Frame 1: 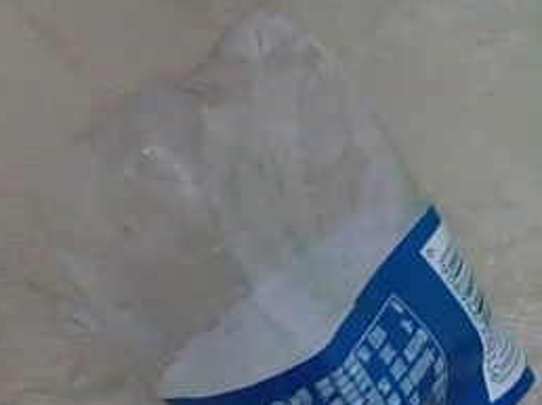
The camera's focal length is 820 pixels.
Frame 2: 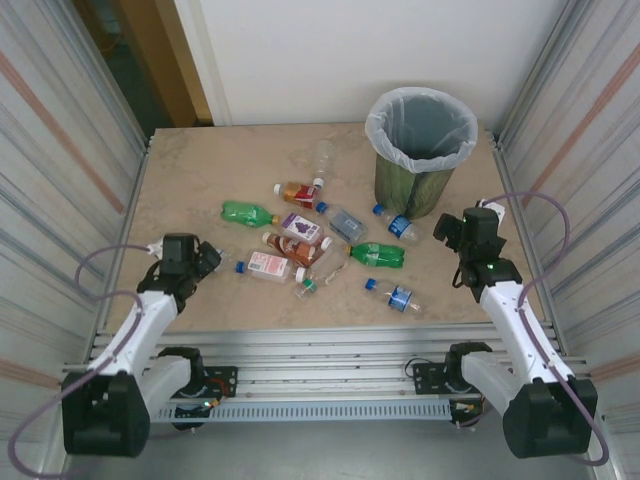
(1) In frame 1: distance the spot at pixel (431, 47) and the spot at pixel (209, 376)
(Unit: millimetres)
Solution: around 111 mm
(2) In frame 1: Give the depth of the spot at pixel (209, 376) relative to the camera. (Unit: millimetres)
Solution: around 129 mm
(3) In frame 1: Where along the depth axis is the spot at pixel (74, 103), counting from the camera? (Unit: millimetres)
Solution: around 167 mm
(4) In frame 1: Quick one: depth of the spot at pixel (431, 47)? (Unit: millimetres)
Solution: around 205 mm
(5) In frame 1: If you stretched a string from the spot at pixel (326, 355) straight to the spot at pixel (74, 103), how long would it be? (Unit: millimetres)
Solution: around 79 mm
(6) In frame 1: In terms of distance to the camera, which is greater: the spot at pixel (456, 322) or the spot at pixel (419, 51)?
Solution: the spot at pixel (419, 51)
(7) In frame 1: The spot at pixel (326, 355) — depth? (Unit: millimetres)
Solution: around 124 mm
